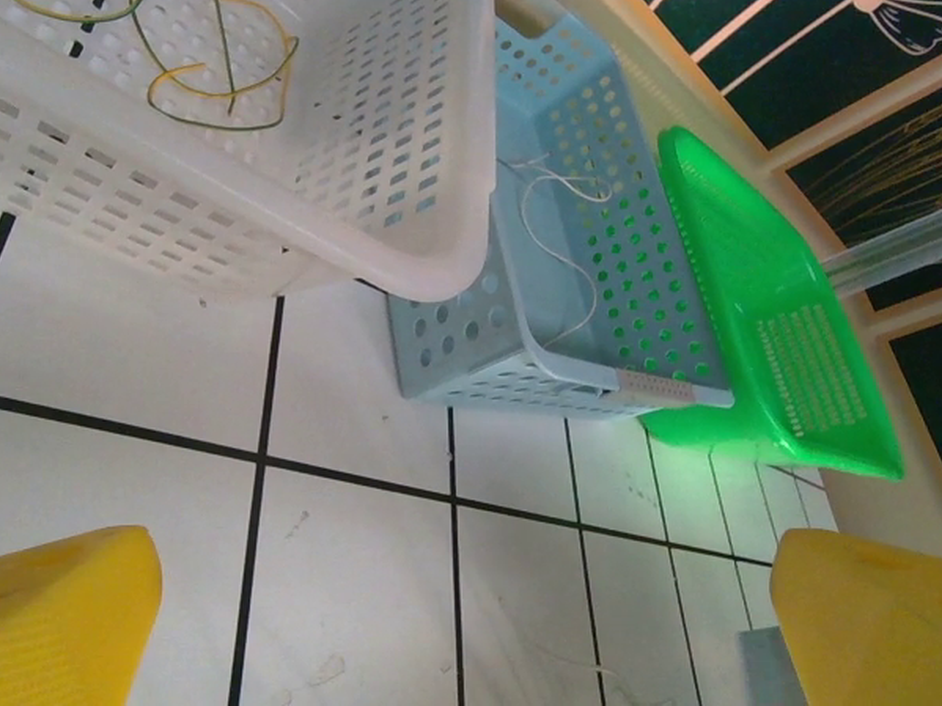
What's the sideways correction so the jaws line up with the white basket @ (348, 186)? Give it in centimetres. Left 4.5 centimetres
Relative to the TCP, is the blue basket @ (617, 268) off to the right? Yes
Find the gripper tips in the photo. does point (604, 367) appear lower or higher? Higher
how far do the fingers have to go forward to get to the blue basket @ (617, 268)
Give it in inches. 13.8 inches
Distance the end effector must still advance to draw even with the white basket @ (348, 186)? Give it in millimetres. 182 millimetres
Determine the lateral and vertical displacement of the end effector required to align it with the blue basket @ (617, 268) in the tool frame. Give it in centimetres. Right 11.3 centimetres and down 8.4 centimetres
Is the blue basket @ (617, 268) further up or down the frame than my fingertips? Up
